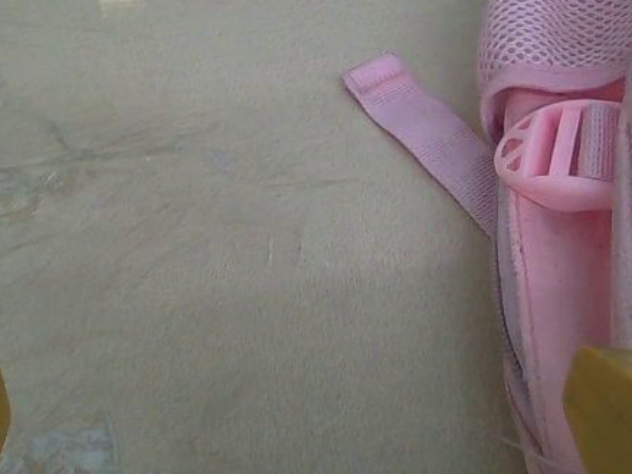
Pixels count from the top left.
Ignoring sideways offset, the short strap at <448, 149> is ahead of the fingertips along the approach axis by 11.5 cm.
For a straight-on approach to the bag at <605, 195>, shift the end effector 8.2 cm right and 0.5 cm up.
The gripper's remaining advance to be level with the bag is 5.5 cm.
